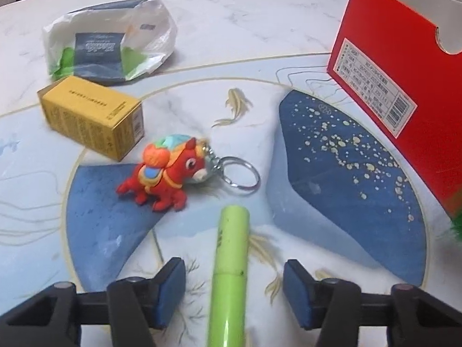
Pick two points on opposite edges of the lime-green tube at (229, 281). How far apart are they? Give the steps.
Actual size ≈ 1.7 cm
Edges: (211, 280), (247, 282)
Size in pixels = √((247 - 211)² + (282 - 280)²) = 36 px
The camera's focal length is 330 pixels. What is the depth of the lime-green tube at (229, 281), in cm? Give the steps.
Depth = focal length × actual size / size in pixels = 330 × 1.7 / 36 = 15.6 cm
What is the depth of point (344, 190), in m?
0.221
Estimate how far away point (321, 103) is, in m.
0.277
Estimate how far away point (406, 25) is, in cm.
20.7
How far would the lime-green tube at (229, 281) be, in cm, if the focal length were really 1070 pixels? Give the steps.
Depth = focal length × actual size / size in pixels = 1070 × 1.7 / 36 = 50.5 cm
